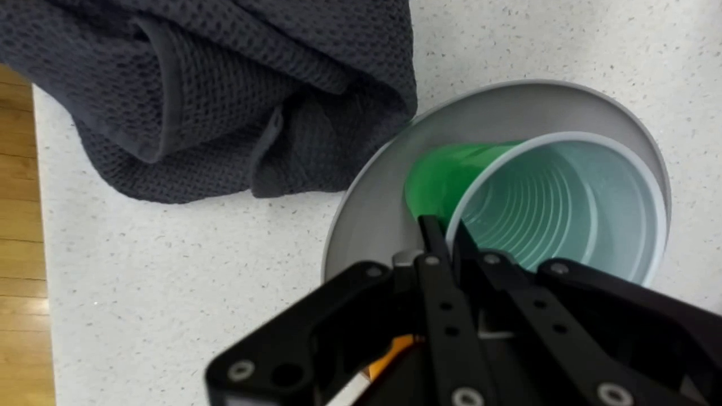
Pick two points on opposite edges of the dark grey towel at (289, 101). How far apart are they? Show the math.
True size ~ 16.4 cm
Endpoints: (59, 101), (415, 101)
Size in pixels = 415 - 59 = 356 px
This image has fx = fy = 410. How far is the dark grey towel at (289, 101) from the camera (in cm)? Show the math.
Distance from the camera = focal length * true size / size in pixels = 410 * 16.4 / 356 = 18.9 cm
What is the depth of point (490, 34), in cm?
25.0
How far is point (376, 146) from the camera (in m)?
0.24
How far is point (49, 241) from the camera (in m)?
0.25
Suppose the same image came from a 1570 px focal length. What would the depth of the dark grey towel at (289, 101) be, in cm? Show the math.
Distance from the camera = focal length * true size / size in pixels = 1570 * 16.4 / 356 = 72.3 cm
